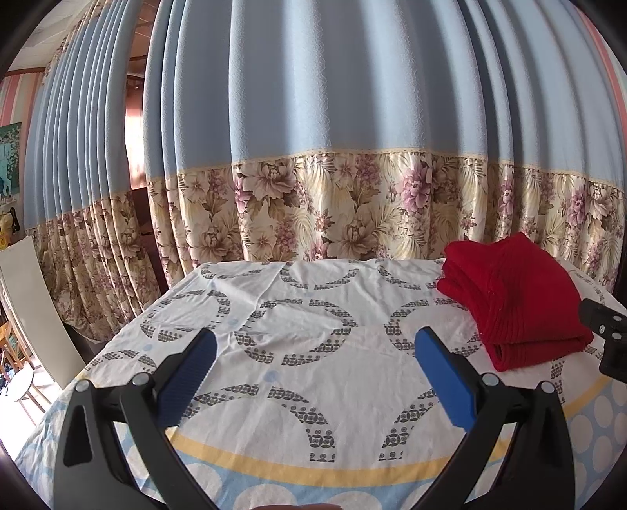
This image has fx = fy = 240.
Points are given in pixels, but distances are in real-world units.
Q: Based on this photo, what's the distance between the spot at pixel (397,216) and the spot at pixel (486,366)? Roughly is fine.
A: about 48 centimeters
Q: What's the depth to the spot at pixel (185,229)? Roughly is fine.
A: about 69 centimeters
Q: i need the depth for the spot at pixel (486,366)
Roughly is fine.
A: about 21 centimeters
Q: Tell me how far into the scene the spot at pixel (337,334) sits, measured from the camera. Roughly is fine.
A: about 30 centimeters
